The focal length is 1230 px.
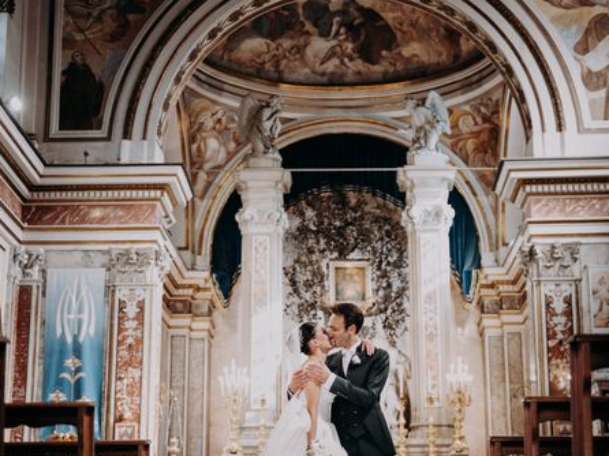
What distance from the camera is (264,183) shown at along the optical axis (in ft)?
73.6

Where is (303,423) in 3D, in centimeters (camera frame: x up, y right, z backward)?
(-137, 0, -859)

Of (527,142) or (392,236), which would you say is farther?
(392,236)

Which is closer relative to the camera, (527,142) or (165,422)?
(527,142)

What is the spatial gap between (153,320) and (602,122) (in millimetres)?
7351

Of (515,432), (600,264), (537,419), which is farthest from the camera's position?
(515,432)

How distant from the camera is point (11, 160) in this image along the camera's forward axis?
675 inches

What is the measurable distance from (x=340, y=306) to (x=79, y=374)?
9.98 meters

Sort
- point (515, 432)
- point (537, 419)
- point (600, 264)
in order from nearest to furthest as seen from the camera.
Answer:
point (537, 419), point (600, 264), point (515, 432)

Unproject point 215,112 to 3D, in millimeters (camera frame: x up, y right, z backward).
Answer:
(2399, -1859, -25626)

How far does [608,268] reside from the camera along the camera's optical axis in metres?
18.0

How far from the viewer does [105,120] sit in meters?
18.8

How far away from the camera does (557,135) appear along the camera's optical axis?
18555 mm

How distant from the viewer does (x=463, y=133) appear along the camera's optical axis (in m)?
26.0

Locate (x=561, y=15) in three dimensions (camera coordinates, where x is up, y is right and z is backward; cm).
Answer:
(327, 396, -1889)

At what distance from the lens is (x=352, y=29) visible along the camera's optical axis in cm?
2512

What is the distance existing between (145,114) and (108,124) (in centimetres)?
58

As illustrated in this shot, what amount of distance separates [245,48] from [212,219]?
3.67m

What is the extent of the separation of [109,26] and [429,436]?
27.7ft

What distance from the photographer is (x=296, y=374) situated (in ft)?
27.6

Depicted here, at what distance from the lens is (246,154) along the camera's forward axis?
85.9 ft

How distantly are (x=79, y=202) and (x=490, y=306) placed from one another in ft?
34.0

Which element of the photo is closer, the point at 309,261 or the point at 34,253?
the point at 34,253
